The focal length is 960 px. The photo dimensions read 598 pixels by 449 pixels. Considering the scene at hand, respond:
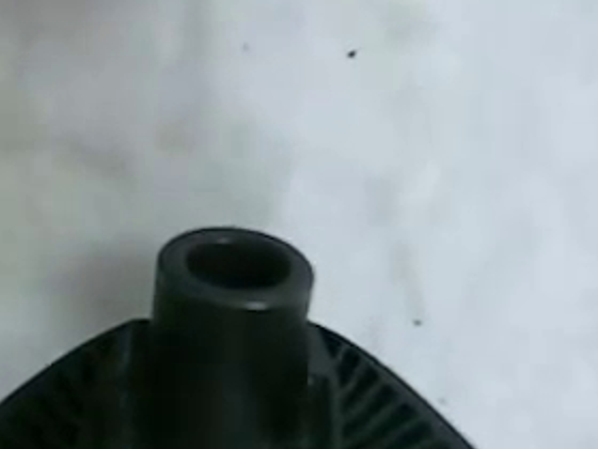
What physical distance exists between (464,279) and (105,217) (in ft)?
0.166

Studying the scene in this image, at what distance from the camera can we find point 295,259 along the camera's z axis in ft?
0.384

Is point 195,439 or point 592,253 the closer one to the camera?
point 195,439

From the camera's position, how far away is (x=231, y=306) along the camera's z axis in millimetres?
107

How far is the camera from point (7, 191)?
12.9 centimetres

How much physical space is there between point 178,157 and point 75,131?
0.56 inches

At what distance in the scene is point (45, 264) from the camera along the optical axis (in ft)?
0.432

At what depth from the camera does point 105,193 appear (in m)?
0.130

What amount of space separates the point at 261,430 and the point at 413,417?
0.019 m

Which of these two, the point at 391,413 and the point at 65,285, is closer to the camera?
the point at 391,413

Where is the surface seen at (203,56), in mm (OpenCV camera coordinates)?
(-13, -22, 127)

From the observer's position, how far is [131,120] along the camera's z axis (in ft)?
0.421

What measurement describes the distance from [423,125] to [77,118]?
4.7cm

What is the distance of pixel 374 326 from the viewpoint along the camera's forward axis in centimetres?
13.7

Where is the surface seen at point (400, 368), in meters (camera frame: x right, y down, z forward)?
(0.014, 0.021, 0.139)

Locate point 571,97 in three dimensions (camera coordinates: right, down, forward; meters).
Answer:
(0.036, -0.017, 0.132)

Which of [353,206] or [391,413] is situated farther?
[353,206]

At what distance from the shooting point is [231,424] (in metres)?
0.114

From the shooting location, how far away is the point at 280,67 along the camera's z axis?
12.8 centimetres

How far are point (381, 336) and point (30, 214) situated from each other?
52mm
